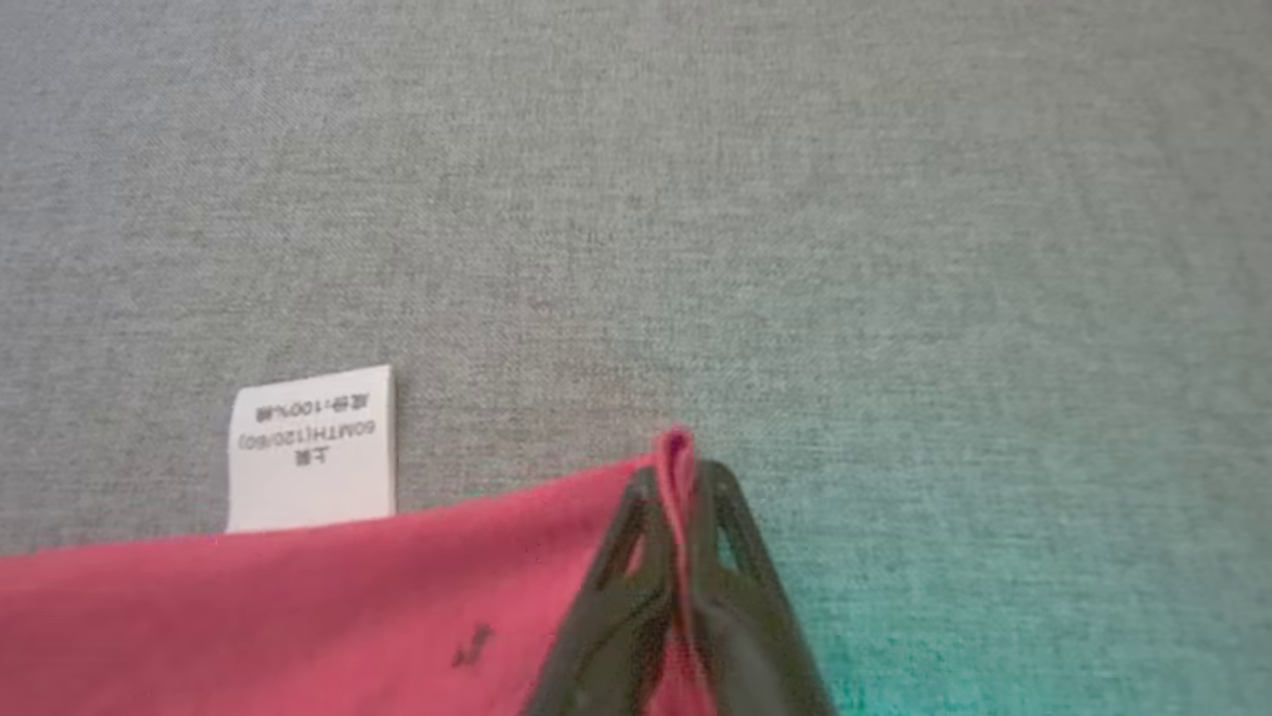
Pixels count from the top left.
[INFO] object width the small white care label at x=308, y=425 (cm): 2.7
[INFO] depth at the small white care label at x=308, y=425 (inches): 4.5
